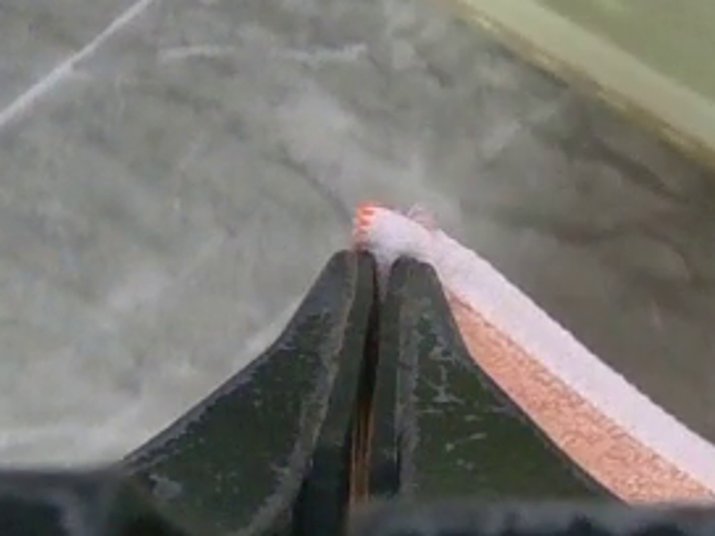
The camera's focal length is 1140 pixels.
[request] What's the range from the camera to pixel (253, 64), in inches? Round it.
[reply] 10
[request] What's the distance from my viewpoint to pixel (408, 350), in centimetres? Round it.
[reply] 11
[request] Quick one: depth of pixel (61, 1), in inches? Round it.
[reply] 10
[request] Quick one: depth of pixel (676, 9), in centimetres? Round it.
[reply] 24
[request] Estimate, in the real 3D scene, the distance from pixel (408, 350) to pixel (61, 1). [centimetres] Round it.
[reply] 18
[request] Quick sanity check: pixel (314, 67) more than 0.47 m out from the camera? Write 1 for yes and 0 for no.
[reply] 0
